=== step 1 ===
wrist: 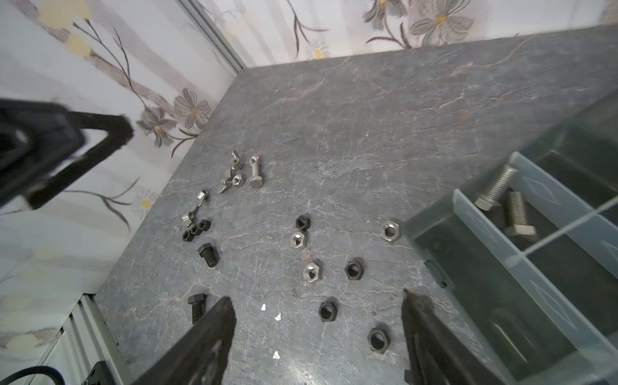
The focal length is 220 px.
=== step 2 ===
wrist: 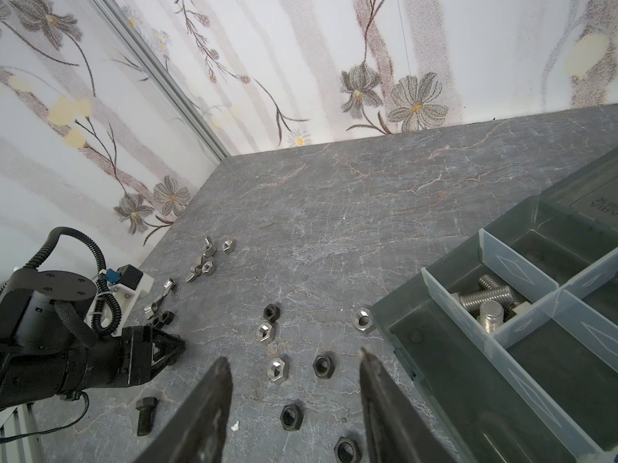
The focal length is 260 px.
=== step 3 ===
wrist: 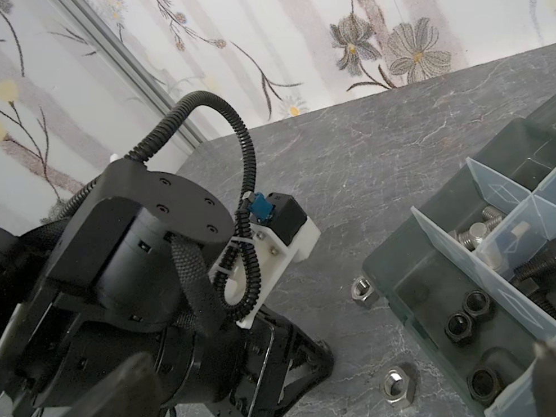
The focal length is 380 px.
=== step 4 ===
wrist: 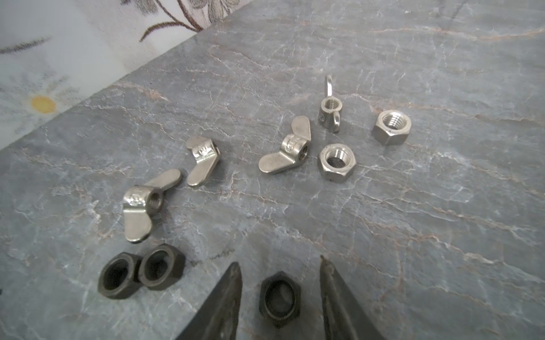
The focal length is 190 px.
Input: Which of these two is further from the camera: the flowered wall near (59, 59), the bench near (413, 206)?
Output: The flowered wall.
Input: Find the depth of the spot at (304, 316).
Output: 10.0 cm.
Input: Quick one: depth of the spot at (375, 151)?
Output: 14.8 cm.
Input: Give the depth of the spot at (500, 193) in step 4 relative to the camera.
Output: 12.2 cm.
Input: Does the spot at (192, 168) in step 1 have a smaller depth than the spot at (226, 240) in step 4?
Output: No.
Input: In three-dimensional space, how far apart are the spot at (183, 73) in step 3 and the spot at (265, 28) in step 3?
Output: 25.7 cm.
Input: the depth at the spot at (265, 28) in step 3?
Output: 65.7 cm.
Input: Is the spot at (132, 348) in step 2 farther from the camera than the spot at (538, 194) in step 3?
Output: Yes.
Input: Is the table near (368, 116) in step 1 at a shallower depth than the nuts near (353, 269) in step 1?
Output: No.
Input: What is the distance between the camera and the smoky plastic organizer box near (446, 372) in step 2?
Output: 25.5 cm.
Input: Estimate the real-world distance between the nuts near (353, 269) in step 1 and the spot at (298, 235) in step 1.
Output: 9.6 cm.
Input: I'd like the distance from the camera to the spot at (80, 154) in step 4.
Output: 18.1 cm.
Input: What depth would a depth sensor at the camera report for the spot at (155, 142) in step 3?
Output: 23.1 cm.
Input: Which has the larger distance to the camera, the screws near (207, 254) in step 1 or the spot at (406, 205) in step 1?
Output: The screws near (207, 254) in step 1.
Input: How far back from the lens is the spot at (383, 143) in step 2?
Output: 49.8 cm.
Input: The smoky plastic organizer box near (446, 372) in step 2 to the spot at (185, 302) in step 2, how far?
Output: 42.8 cm.
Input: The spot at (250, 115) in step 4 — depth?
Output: 18.3 cm.
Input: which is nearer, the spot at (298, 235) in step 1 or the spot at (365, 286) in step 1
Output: The spot at (365, 286) in step 1.
